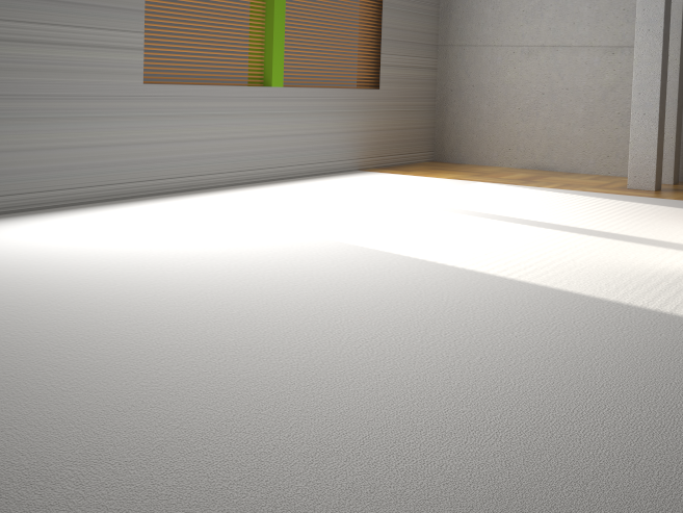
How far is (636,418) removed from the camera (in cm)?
208

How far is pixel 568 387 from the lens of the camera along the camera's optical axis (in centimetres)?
227

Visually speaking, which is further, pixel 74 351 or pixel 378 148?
pixel 378 148

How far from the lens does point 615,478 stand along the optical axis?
177cm

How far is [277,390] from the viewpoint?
2.17 m

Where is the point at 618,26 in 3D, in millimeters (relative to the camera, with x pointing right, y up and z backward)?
(2323, 1919, -7546)

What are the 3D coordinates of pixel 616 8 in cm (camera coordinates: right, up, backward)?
(231, 207, -753)

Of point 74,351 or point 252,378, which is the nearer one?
point 252,378

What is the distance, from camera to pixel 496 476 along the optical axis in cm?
176

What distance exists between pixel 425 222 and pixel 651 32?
286 centimetres

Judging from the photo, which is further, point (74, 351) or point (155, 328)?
point (155, 328)

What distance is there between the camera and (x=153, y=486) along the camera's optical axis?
1.66 metres

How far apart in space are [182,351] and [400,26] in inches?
230

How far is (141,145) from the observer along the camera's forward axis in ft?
17.5

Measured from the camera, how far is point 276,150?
6463 mm

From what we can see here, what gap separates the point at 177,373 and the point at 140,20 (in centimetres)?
341

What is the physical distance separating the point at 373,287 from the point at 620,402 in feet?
4.00

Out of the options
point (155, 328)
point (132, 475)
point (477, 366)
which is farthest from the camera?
point (155, 328)

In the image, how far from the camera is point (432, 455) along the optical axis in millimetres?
1841

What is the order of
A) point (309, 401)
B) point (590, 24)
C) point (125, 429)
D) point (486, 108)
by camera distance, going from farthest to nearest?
point (486, 108)
point (590, 24)
point (309, 401)
point (125, 429)

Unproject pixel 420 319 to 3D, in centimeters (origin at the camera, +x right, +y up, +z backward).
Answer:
(24, -19, -284)

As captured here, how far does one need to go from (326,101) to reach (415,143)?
155cm

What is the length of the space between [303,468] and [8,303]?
1.48 metres
